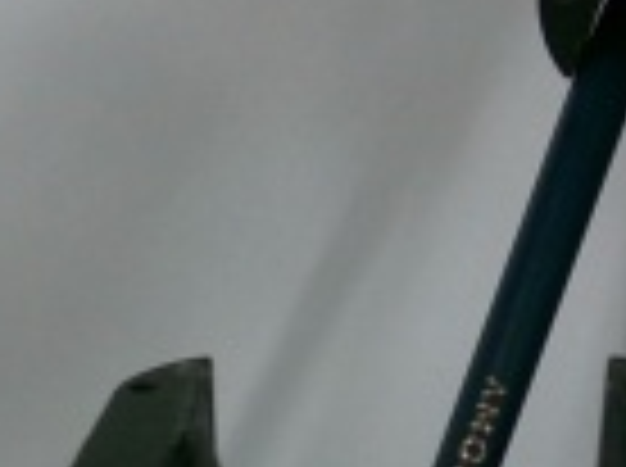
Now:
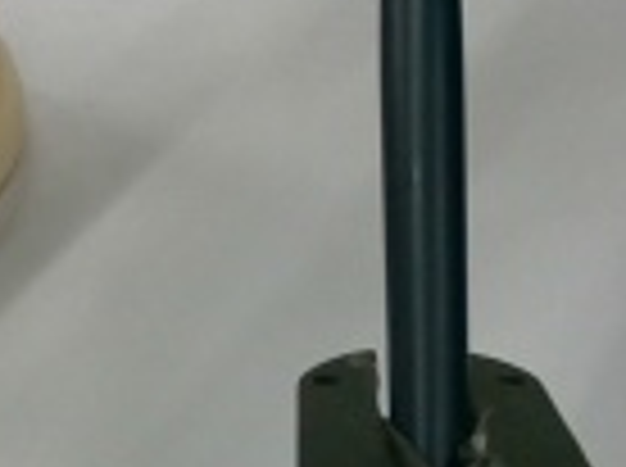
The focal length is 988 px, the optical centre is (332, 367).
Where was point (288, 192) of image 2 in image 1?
[40, 25]
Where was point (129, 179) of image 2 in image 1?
out of view
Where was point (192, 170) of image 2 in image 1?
out of view
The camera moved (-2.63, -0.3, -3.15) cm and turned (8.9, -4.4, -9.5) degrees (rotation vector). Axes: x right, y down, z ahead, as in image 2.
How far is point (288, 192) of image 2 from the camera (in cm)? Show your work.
Match in image 1: (40, 25)
Lens distortion: small
Corrected for the turn = (40, 25) rotated by (-8.9, 4.4, 9.5) degrees = (175, 159)
Parallax in x = 175 - 288 = -113 px
Pixels from centre = 175 - 332 = -157 px
Depth = (focal length · move right - pixels from centre · move ahead) / parallax = (988 · (-2.63) - (-157) · (-3.15)) / (-113) = (-2598.44 - 494.55) / (-113) = -3092.99 / (-113) = 27.4 cm
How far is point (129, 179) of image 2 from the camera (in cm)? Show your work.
Match in image 1: out of view, so can't triangulate
Depth ≈ 27.7 cm
